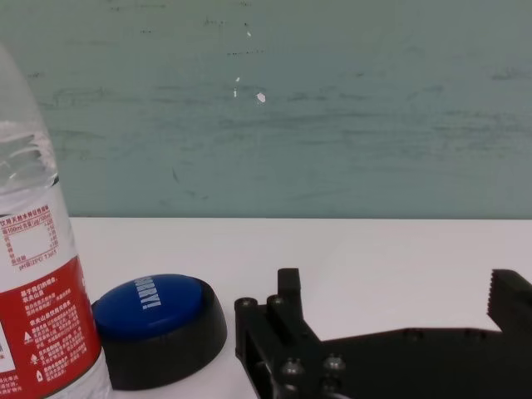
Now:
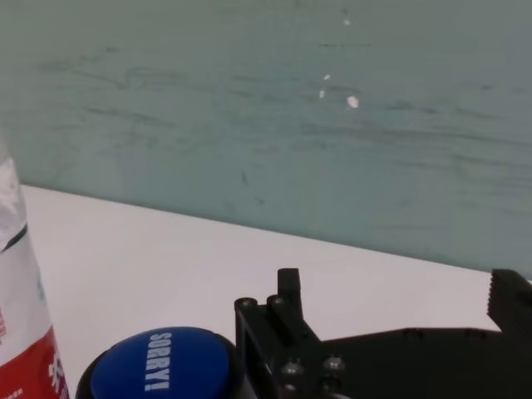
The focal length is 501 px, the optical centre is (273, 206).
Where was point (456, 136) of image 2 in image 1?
[343, 116]
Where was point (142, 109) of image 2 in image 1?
[72, 125]
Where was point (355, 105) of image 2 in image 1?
[263, 100]
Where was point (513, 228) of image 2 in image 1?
[394, 181]
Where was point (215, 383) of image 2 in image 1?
[195, 299]
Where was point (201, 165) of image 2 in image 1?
[134, 169]
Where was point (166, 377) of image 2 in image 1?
[158, 299]
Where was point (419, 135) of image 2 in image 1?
[315, 118]
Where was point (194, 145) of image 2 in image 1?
[126, 151]
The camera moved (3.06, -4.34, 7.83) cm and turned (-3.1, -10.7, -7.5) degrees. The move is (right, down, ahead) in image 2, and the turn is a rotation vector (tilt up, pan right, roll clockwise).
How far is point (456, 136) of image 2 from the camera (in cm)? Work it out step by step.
Same point in image 1: (343, 116)
Lens distortion: small
With the camera's turn undone = (343, 116) rotated by (3.1, 10.7, 7.5) degrees = (457, 100)
Disparity in y = 100 − 136 = -36 px
Pixels from centre = 100 − 206 = -106 px
Depth = (focal length × move down − pixels from centre × move ahead) ÷ disparity = (501 × (-4.34) − (-106) × 7.83) ÷ (-36) = (-2174.34 − (-829.98)) ÷ (-36) = -1344.36 ÷ (-36) = 37.3 cm
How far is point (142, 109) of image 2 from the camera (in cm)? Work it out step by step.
Same point in image 1: (72, 125)
Lens distortion: small
With the camera's turn undone = (72, 125) rotated by (3.1, 10.7, 7.5) degrees = (186, 83)
Disparity in x = 186 − 142 = 44 px
Pixels from centre = 186 − 273 = -87 px
Depth = (focal length × move right − pixels from centre × move ahead) ÷ disparity = (501 × 3.06 − (-87) × 7.83) ÷ 44 = (1533.06 − (-681.21)) ÷ 44 = 2214.27 ÷ 44 = 50.3 cm
